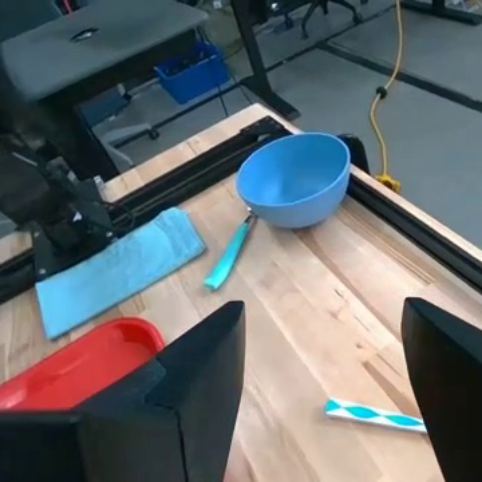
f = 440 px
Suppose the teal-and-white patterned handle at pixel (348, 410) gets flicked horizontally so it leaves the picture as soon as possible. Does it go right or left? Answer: Right.
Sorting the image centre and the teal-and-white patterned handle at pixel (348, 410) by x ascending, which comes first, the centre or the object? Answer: The centre.
